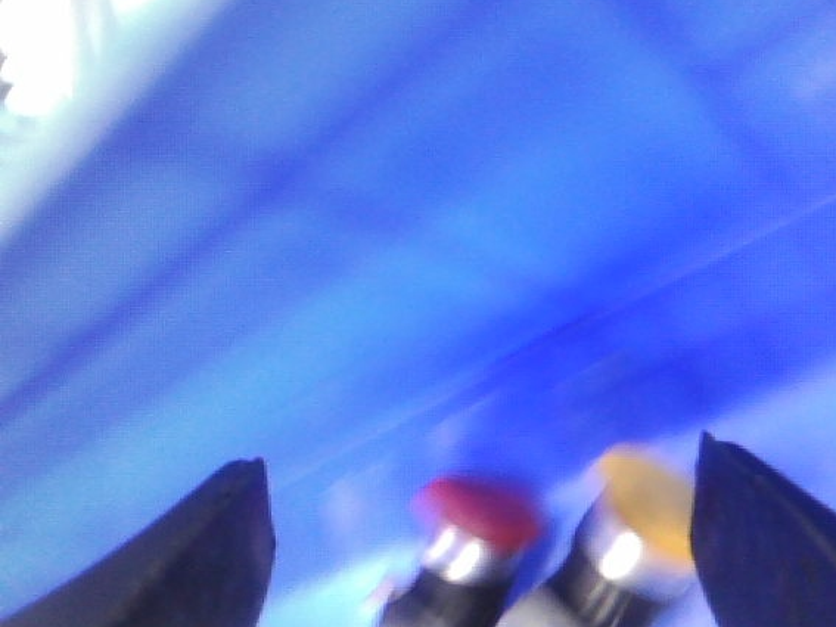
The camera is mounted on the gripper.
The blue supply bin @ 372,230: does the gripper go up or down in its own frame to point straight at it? Shift up.
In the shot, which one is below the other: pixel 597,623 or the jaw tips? In the shot, pixel 597,623 is below the jaw tips.
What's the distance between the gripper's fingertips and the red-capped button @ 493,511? 9.7 cm from the fingertips.
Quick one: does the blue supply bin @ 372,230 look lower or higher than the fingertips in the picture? The blue supply bin @ 372,230 is higher in the picture.
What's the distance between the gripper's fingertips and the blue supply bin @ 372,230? 7.2 cm from the fingertips.
